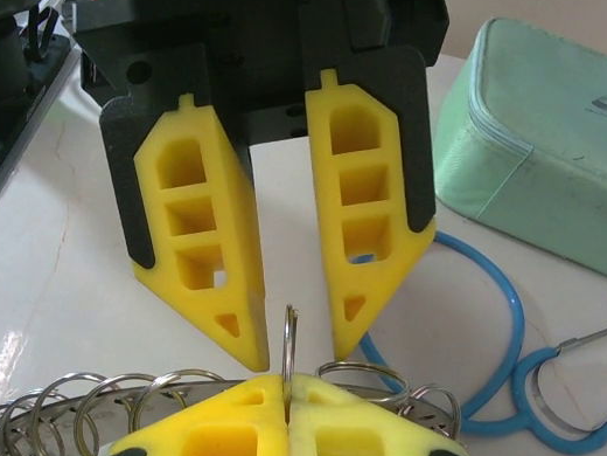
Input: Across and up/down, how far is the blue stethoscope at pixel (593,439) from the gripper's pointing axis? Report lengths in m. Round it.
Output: right by 0.20 meters and down by 0.18 meters
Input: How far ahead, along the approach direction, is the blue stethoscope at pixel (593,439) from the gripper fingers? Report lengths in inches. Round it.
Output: 5 inches
